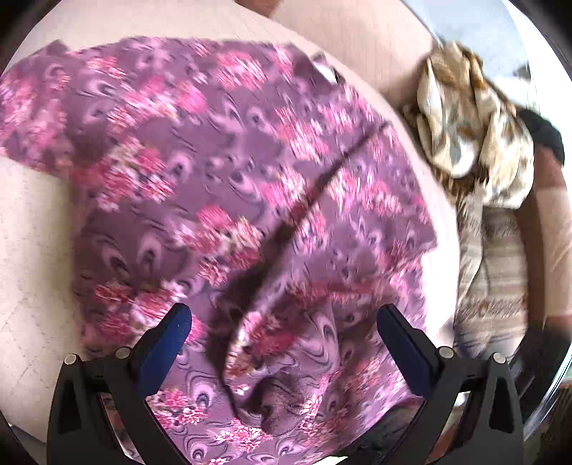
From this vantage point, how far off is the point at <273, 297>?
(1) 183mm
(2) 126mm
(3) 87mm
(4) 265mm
(1) 183mm

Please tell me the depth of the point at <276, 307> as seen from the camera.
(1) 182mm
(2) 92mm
(1) 182mm

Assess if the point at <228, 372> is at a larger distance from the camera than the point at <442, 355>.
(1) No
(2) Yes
(2) Yes

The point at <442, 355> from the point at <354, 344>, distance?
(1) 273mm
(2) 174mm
(2) 174mm

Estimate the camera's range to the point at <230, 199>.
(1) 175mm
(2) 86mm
(1) 175mm

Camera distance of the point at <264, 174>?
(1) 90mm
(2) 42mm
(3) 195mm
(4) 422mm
(3) 195mm

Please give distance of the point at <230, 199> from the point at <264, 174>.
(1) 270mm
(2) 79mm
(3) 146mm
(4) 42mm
(4) 42mm

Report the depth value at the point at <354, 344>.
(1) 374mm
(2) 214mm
(2) 214mm

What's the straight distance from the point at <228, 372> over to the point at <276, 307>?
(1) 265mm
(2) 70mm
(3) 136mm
(2) 70mm

